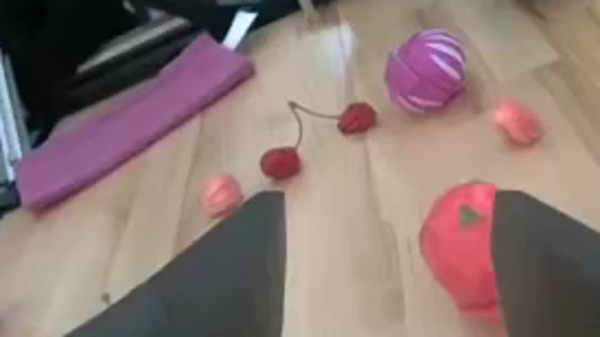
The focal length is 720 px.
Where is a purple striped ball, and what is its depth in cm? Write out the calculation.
Location: (428, 66)
Edge pixels: (393, 98), (461, 44)
Apparent span = √((461 - 393)² + (98 - 44)²) = 87 px
Real span ≈ 5.5 cm
Distance from the camera = focal length · real span / apparent span = 720 · 5.5 / 87 = 45.5 cm
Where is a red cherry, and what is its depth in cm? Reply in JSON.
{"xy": [281, 163], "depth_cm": 46.4}
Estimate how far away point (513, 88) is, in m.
0.445
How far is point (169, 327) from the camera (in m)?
0.065
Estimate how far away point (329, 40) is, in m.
0.642
